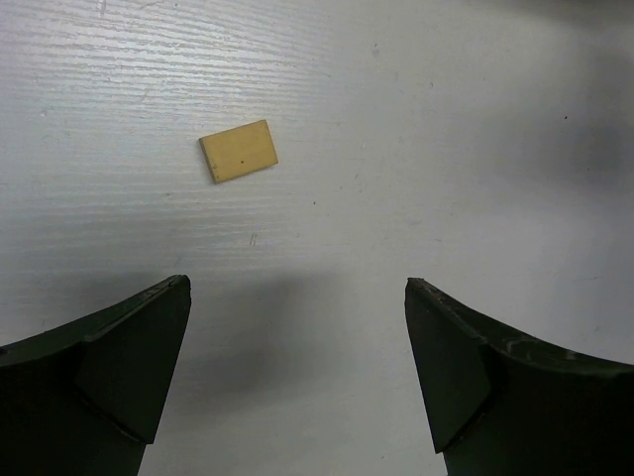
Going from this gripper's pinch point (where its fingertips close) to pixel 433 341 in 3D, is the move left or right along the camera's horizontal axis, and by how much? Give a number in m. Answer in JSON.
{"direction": "right", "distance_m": 0.042}

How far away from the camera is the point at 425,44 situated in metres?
0.221

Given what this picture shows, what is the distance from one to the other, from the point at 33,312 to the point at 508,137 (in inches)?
11.50

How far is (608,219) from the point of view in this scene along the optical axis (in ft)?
1.042

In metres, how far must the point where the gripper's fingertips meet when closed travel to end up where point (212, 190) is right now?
0.075

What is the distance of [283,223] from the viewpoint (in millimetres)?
213

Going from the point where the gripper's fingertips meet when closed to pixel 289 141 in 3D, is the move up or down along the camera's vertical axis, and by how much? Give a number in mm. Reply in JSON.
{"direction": "up", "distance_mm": 69}

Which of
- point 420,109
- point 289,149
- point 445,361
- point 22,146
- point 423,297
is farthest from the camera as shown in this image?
point 420,109

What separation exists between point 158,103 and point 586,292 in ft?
1.168

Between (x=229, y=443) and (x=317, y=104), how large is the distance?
0.658 feet

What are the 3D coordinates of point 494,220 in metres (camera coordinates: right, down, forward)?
(0.130, -0.015, 0.271)

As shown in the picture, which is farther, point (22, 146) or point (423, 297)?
point (22, 146)

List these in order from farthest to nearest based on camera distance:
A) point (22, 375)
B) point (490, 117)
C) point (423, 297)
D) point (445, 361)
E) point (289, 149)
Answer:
1. point (490, 117)
2. point (289, 149)
3. point (423, 297)
4. point (445, 361)
5. point (22, 375)

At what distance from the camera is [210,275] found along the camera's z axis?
0.667ft

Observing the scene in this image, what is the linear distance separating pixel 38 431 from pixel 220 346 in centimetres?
14.7

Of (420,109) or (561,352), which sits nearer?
(561,352)

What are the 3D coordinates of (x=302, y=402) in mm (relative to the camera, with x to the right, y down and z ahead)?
(-4, 100, 243)

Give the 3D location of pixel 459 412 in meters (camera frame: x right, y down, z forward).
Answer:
(0.037, 0.042, 0.095)

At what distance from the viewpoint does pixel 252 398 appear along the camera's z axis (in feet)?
0.749

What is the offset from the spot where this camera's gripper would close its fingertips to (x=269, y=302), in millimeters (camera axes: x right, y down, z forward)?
(-17, 18, 70)

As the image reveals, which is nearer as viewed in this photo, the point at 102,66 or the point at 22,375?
the point at 22,375

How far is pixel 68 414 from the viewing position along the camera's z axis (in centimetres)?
7.7

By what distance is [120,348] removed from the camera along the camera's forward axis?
0.318ft

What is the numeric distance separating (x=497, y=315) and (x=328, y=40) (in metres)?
0.227

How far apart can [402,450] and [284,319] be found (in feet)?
0.492

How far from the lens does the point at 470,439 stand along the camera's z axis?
0.088m

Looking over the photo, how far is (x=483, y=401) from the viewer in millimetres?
81
